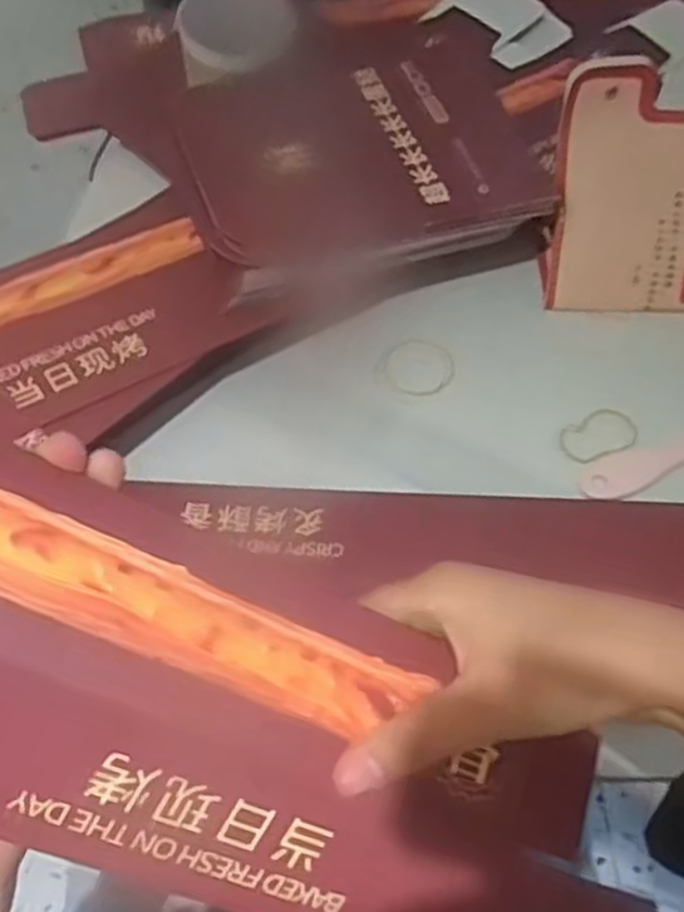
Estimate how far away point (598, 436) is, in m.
0.500
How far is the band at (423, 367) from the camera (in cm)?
52.3
